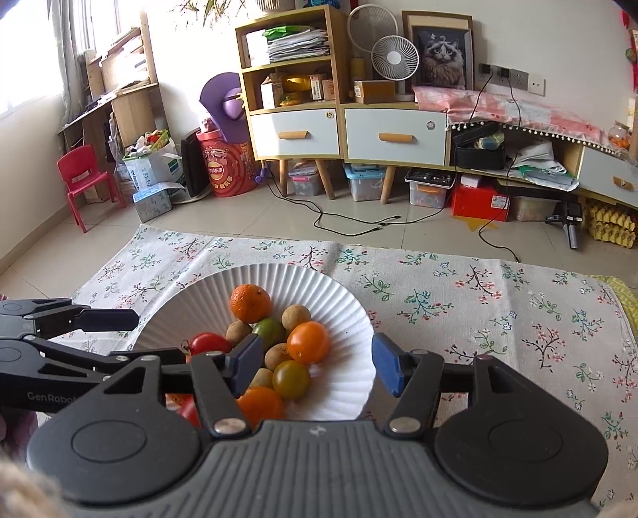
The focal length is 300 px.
Of point column 99, row 349 and point column 116, row 222, which one is farther from the camera?
Answer:
point column 116, row 222
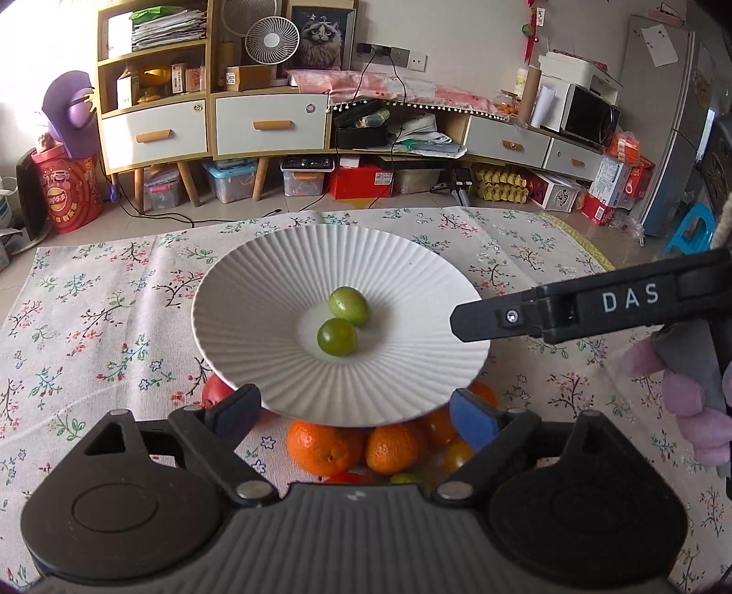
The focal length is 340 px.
Of point column 580, row 243 and point column 363, row 159, which one is farther from the camera?
Answer:
point column 363, row 159
